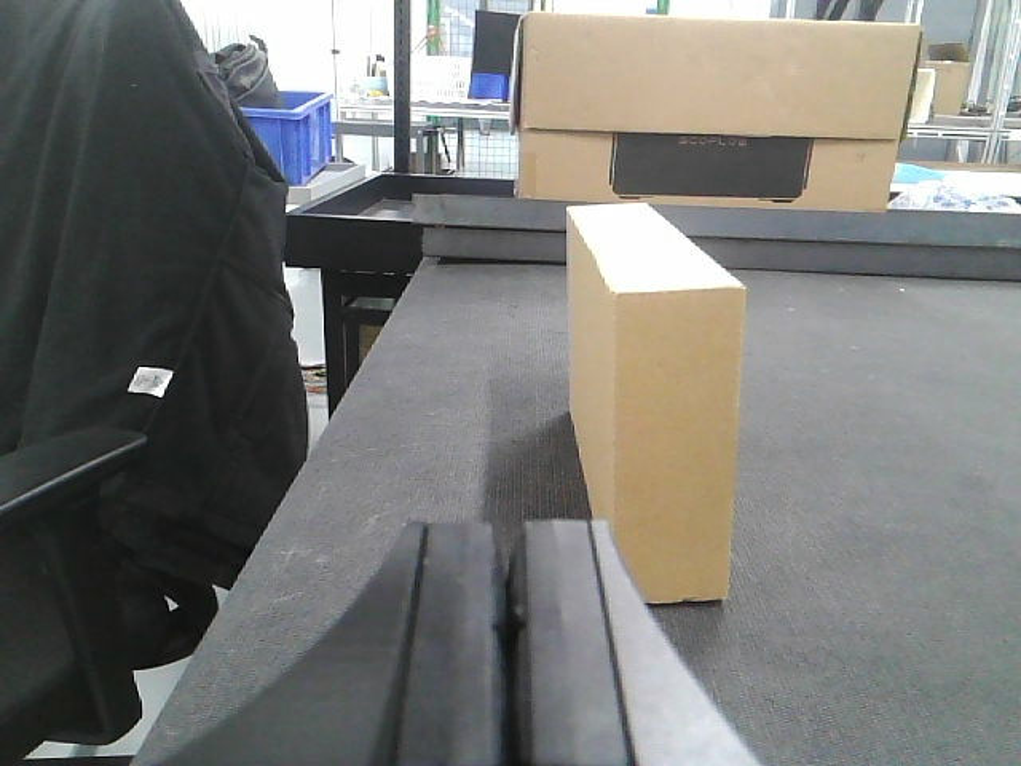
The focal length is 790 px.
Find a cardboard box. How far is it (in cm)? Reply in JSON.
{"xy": [635, 107], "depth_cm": 94.1}
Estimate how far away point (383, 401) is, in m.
0.59
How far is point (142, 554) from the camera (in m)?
0.85
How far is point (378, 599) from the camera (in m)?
0.09
